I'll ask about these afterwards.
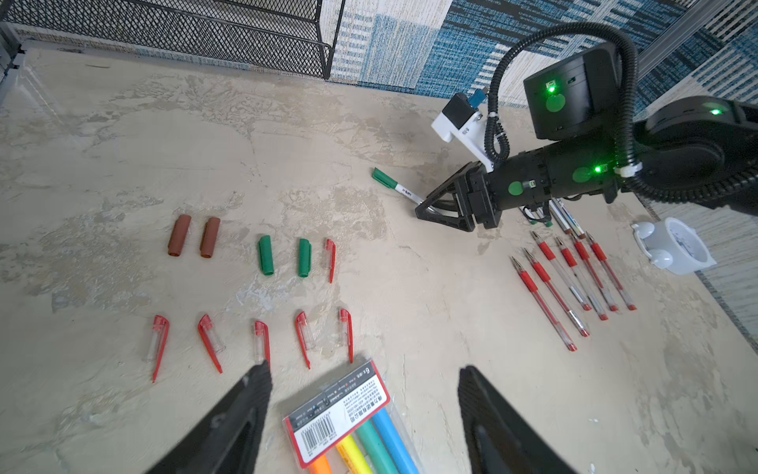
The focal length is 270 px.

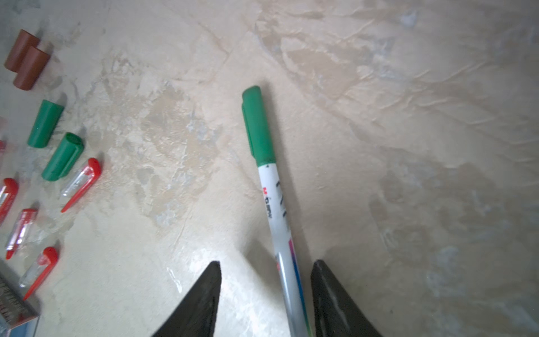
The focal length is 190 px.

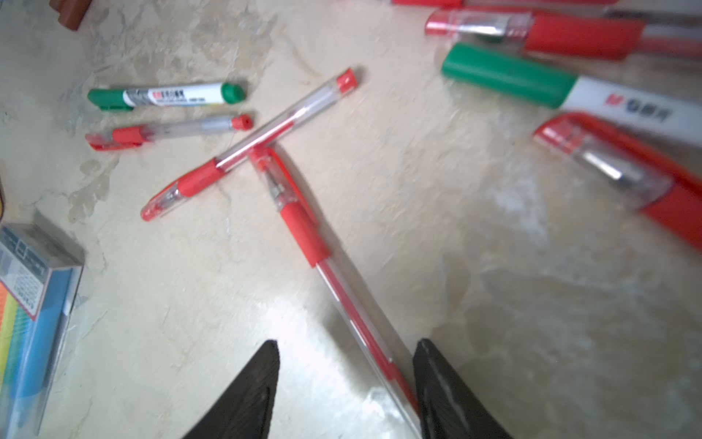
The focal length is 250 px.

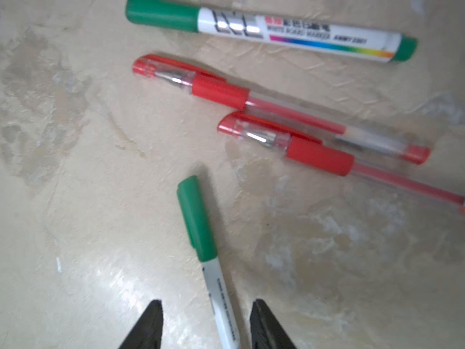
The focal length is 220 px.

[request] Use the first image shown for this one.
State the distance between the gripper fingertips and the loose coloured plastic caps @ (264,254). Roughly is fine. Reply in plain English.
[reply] Straight-line range from the fingertips to the loose coloured plastic caps @ (264,254): 23 cm.
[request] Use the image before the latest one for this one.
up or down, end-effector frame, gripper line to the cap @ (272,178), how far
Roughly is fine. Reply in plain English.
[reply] From the hand camera's perspective, the cap @ (272,178) is offset from the gripper centerline by 5 cm up.
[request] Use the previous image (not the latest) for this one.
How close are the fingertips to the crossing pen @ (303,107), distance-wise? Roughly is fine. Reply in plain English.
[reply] Distance from the fingertips to the crossing pen @ (303,107): 11 cm.
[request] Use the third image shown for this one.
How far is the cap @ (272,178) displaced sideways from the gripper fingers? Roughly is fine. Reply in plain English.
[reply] Compared with the fingertips, the cap @ (272,178) sits off to the side by 4 cm left.
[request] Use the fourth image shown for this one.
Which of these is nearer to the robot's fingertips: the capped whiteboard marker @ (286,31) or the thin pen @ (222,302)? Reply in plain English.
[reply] For the capped whiteboard marker @ (286,31) versus the thin pen @ (222,302), the item nearer the tool tip is the thin pen.
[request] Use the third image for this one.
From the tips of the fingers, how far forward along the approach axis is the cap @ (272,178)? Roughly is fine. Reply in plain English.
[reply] Only counting the approach direction, the cap @ (272,178) is forward of the fingertip plane by 6 cm.
